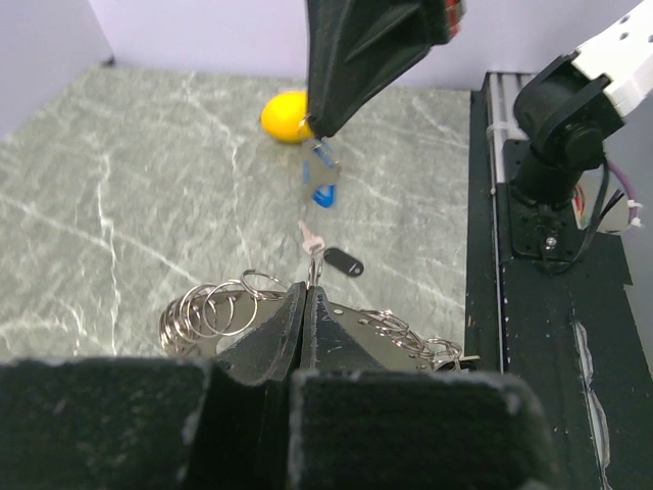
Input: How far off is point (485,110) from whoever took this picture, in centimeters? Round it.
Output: 60 centimeters
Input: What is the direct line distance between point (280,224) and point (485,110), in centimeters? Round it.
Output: 37 centimeters
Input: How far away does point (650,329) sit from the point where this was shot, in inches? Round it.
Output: 14 inches
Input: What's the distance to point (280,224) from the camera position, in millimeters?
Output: 473 millimeters
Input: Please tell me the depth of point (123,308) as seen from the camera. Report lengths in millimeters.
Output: 411 millimeters
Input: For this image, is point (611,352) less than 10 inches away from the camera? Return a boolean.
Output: false
